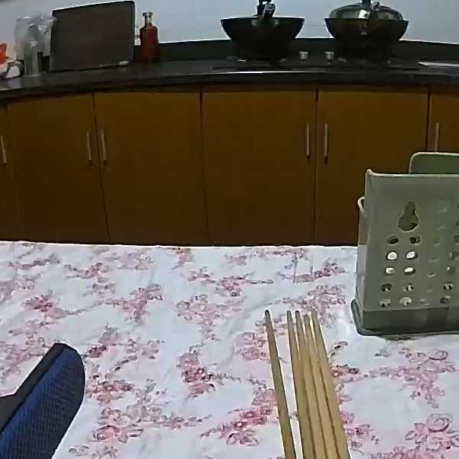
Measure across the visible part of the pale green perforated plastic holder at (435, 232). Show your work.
Actual size ≈ 15.9 cm
Edge pixels: (434, 332), (444, 153)
Apparent size = √((444 - 434)² + (332 - 153)²) = 179 px
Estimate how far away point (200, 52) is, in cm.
199.4
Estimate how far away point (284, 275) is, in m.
0.491
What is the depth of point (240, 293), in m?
0.458
